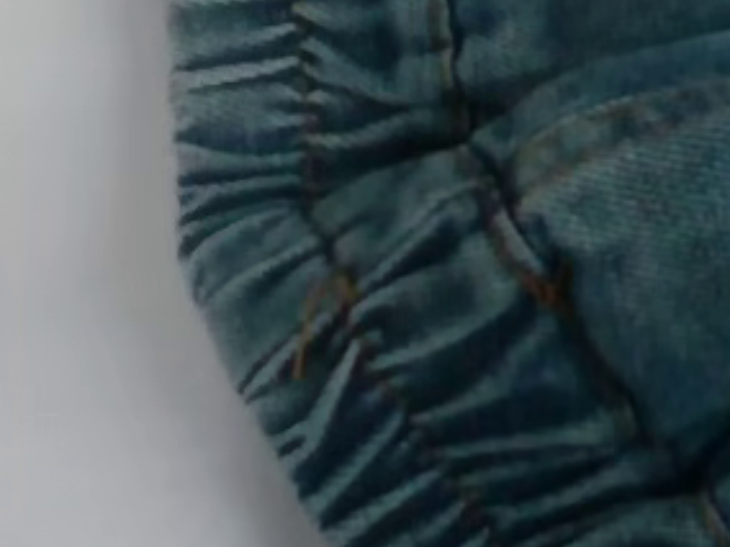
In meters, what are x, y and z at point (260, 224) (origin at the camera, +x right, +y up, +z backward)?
(-0.016, 0.008, -0.241)

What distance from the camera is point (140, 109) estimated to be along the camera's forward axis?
0.248 metres

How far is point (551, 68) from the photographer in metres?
0.241

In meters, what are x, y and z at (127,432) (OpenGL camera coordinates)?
(-0.036, -0.024, -0.240)

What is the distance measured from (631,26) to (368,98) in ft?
0.138

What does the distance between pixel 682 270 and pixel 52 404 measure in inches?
3.81

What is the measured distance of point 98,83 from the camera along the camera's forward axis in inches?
9.80

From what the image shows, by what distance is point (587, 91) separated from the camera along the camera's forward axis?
0.767 feet

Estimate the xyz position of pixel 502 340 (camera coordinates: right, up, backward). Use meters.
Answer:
(0.019, -0.009, -0.219)

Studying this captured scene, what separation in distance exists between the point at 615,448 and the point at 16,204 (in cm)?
10.0

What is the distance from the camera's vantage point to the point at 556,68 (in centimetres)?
24.1

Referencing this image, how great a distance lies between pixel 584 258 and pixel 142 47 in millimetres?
81

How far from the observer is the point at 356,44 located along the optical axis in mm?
246

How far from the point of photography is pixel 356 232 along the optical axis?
235 mm

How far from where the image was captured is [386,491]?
0.222 metres

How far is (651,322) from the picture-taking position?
216 millimetres

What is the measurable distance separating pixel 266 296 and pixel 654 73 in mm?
67
